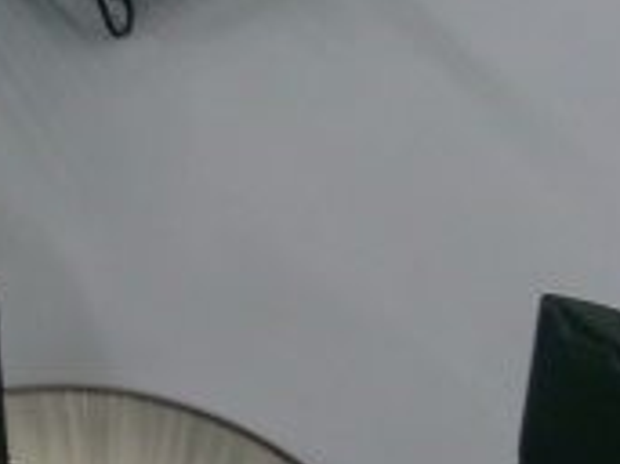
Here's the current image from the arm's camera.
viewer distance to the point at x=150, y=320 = 237 millimeters
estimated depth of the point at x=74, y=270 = 244 millimeters
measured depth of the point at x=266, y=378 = 230 millimeters
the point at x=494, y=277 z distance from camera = 257 millimeters
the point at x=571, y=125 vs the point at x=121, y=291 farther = The point at x=571, y=125
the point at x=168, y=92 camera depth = 287 millimeters
